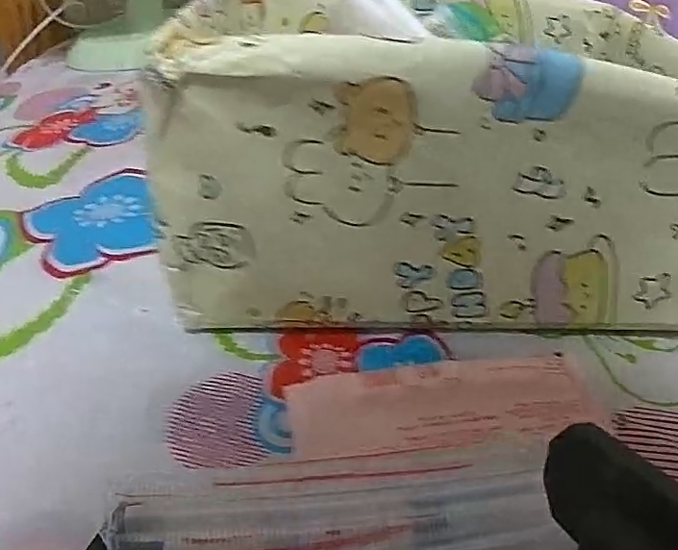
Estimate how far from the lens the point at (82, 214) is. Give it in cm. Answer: 26.7 centimeters
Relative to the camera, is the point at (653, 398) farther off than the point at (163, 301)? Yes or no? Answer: No
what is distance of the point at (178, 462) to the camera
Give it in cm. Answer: 15.6 centimeters
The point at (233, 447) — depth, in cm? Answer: 16.1 centimeters
